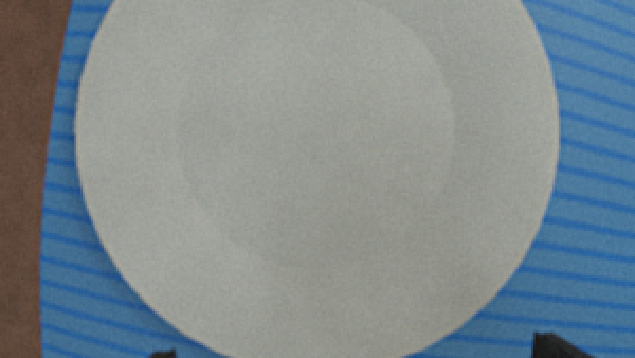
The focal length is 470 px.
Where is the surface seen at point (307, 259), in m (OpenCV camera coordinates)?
(-0.005, 0.043, 0.247)

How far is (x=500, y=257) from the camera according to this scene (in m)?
0.23

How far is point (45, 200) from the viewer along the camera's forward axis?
0.830ft

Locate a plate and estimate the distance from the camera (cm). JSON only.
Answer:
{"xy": [316, 132], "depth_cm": 24.2}

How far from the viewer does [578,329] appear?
251 mm

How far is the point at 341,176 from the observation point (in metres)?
0.24

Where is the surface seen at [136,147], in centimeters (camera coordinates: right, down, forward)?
(-9.7, -1.8, 23.8)

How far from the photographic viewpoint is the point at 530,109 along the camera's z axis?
22.6 centimetres

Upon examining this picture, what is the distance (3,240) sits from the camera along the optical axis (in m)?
0.88

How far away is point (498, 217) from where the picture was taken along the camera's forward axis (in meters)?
0.23

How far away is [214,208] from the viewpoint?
24.6 cm
